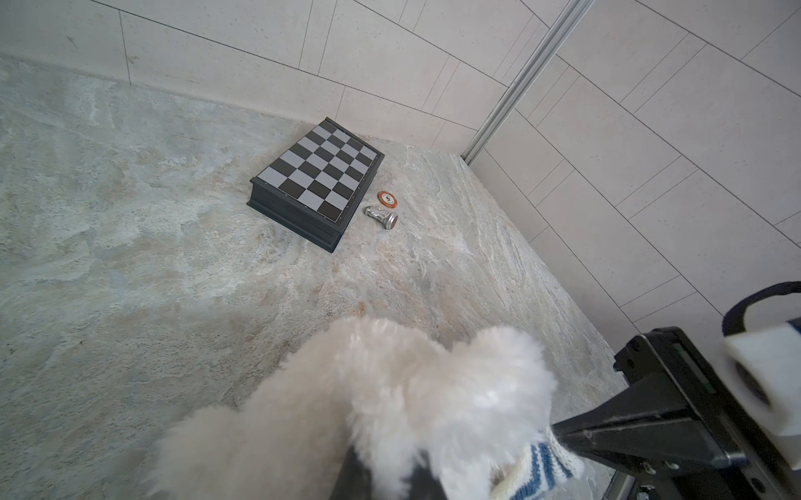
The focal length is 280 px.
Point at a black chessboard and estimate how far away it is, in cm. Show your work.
Position in the image: (310, 188)
Endpoints: (280, 156), (358, 202)
Size in pixels = √((358 − 280)² + (202 − 156)²) = 91 px
Physical size ≈ 12.4 cm
Distance = focal length × physical size / size in pixels = 280 × 12.4 / 91 = 38.2 cm
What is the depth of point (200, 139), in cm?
39.4
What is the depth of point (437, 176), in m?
0.692
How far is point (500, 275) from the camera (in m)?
0.567
